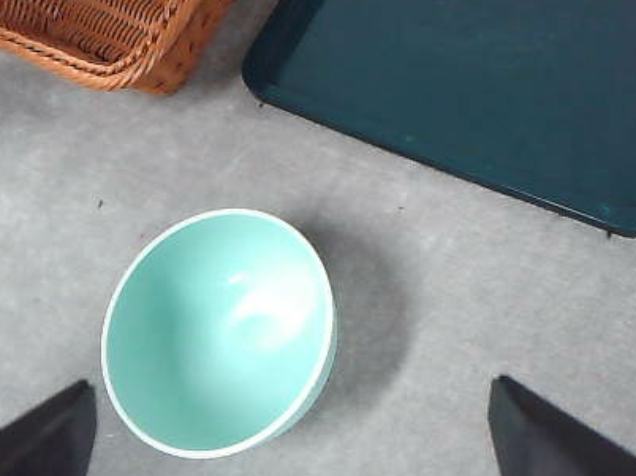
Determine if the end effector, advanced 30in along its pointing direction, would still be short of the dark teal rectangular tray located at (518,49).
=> no
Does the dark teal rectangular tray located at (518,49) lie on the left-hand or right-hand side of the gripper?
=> right
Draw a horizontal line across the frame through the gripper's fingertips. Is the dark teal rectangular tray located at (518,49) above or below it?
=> above
